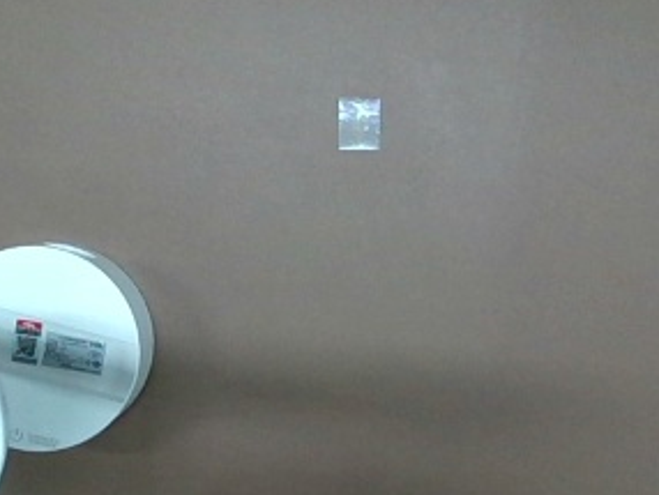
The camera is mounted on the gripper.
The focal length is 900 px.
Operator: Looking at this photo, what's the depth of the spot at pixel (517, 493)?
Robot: About 53.9 centimetres
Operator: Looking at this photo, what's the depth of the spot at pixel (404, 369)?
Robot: About 53.5 centimetres
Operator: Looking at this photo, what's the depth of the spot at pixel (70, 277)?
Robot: About 49.7 centimetres
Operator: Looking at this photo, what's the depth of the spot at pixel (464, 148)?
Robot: About 52.8 centimetres
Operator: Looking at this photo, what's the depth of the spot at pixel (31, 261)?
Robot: About 49.7 centimetres
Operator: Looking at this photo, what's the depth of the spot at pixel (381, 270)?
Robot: About 53.2 centimetres
